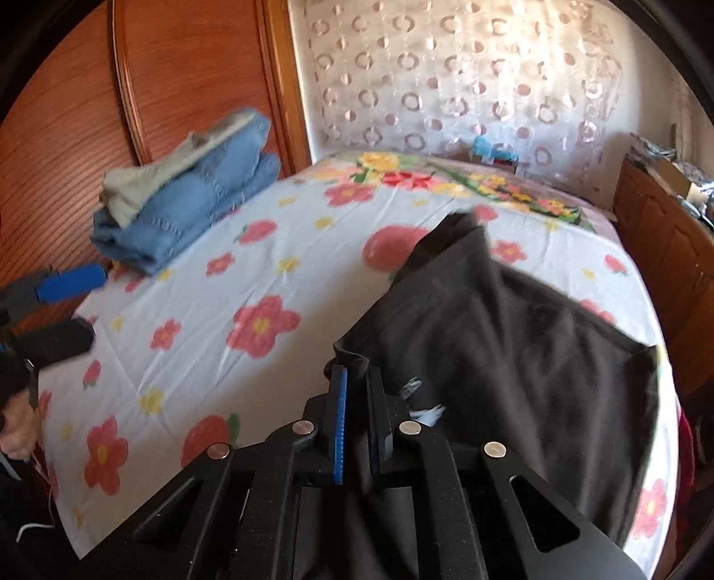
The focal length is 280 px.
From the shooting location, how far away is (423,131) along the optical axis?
180.9 cm

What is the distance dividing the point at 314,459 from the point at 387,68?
228.3cm

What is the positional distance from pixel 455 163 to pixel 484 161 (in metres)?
0.506

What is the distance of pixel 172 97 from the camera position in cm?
57.2

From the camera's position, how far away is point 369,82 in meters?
1.649

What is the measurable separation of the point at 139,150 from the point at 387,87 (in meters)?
1.787

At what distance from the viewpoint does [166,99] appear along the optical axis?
553mm

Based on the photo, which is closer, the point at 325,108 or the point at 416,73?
the point at 416,73

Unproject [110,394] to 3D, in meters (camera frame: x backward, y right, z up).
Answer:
(-0.180, -0.212, -0.071)

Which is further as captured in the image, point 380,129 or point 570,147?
point 380,129

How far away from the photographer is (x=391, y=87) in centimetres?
163.5

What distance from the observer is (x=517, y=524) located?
43mm

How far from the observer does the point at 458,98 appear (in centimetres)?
154.4

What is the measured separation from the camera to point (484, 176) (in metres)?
1.185

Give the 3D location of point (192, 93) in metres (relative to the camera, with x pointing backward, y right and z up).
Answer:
(-0.637, -0.524, 0.697)

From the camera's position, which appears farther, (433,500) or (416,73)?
(416,73)

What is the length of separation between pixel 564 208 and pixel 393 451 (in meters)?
1.289
